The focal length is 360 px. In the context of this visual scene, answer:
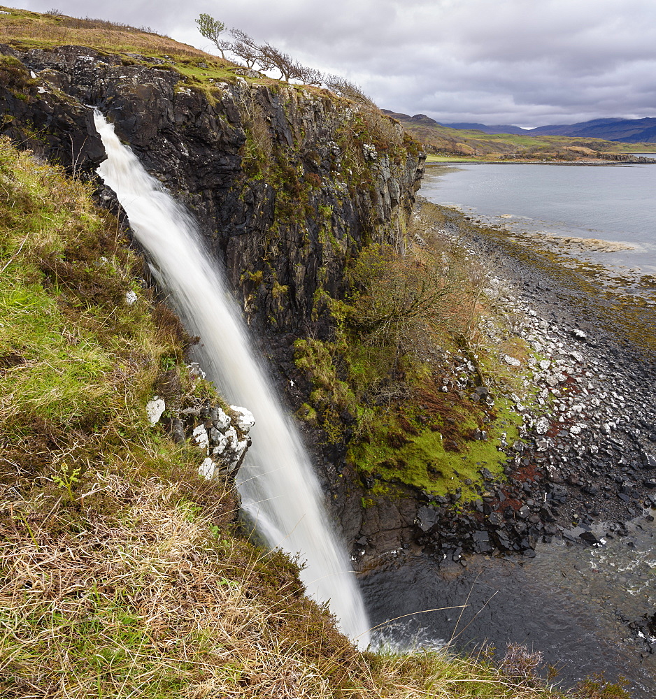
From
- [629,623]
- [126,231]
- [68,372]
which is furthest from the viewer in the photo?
[629,623]

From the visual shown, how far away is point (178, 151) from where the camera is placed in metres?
13.8

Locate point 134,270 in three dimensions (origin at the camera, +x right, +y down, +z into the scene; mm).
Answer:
(-4646, -1890, 8641)

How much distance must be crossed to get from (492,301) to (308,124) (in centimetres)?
2086

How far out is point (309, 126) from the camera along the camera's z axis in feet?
63.2

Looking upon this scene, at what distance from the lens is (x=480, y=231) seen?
55.6 metres

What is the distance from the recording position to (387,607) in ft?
40.7

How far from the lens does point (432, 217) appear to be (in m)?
53.5

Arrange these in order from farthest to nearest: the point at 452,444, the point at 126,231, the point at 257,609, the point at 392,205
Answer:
the point at 392,205 > the point at 452,444 > the point at 126,231 > the point at 257,609

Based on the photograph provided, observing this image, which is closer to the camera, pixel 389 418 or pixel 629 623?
pixel 629 623

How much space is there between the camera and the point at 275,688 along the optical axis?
3469 millimetres

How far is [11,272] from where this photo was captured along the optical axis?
5723 millimetres

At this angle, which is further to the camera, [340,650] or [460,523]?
[460,523]

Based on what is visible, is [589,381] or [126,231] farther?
[589,381]

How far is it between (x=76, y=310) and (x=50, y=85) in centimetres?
773

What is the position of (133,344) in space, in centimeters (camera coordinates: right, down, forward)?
(-332, -8, 613)

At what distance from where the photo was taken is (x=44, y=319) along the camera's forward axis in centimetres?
542

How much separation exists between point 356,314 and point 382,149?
39.2ft

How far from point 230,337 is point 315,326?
6.46 m

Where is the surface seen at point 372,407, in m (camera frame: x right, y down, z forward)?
(2.22, 2.89, 18.00)

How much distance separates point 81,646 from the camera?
3047mm

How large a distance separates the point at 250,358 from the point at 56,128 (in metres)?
8.62

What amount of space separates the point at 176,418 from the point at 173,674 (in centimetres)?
354
